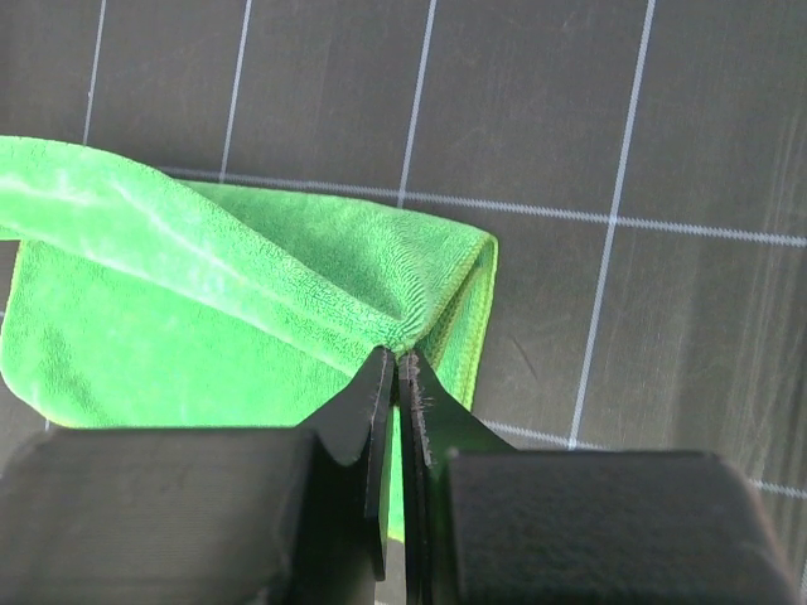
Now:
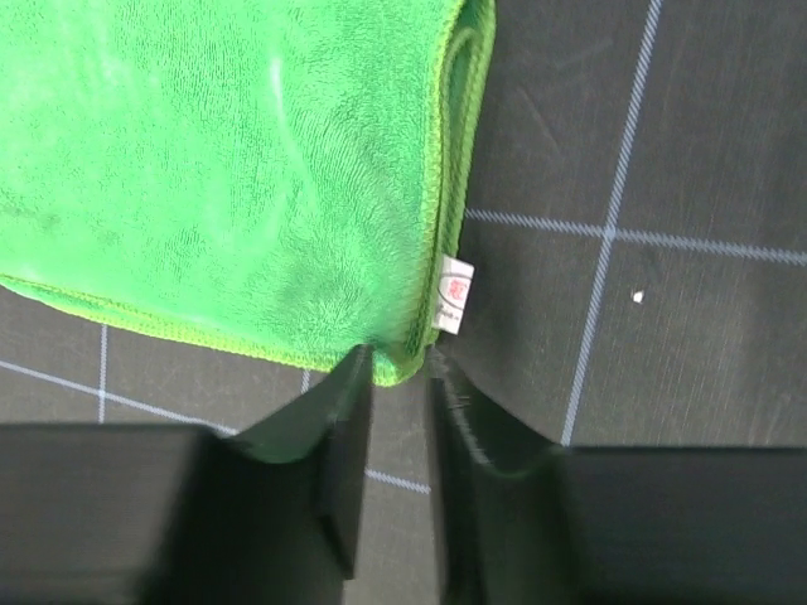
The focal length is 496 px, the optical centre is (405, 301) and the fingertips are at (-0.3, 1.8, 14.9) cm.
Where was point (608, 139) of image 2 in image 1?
[570, 381]
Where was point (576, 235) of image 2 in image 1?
[549, 442]
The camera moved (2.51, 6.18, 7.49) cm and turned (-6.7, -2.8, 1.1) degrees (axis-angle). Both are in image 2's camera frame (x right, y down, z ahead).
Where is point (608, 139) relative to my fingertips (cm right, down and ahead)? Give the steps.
Match in image 1: (570, 381)
Lens distortion: small
Corrected for the turn = (570, 381) rotated by (6.7, 2.8, -1.1) degrees = (596, 320)
Shift in y = 320 − 139 = 181 px
Pixels from centre = 320 − 301 = 19 px
Depth = (focal length × move down − pixels from centre × move ahead) / shift = (496 × 6.18 − 19 × 7.49) / 181 = (3065.28 − 142.31) / 181 = 2922.97 / 181 = 16.1 cm
Right of the camera = (x − centre x) × depth / focal length = (608 − 405) × 16.1 / 496 = 6.6 cm
Down from the camera = (y − centre y) × depth / focal length = (139 − 301) × 16.1 / 496 = -5.3 cm
Offset = (right, down, depth) − fingertips = (6.6, -5.3, 16.1) − (-0.3, 1.8, 14.9) = (6.9, -7.1, 1.2) cm
Would closing now pinch that exact spot? no
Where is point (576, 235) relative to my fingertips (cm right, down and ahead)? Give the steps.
Match in image 1: (549, 442)
Lens distortion: small
Corrected for the turn = (549, 442) rotated by (6.7, 2.8, -1.1) degrees = (574, 380)
Shift in y = 380 − 235 = 145 px
Pixels from centre = 380 − 301 = 79 px
Depth = (focal length × move down − pixels from centre × move ahead) / shift = (496 × 6.18 − 79 × 7.49) / 145 = (3065.28 − 591.71) / 145 = 2473.57 / 145 = 17.1 cm
Right of the camera = (x − centre x) × depth / focal length = (576 − 405) × 17.1 / 496 = 5.9 cm
Down from the camera = (y − centre y) × depth / focal length = (235 − 301) × 17.1 / 496 = -2.3 cm
Offset = (right, down, depth) − fingertips = (5.9, -2.3, 17.1) − (-0.3, 1.8, 14.9) = (6.2, -4.1, 2.2) cm
Would closing now pinch that exact spot? no
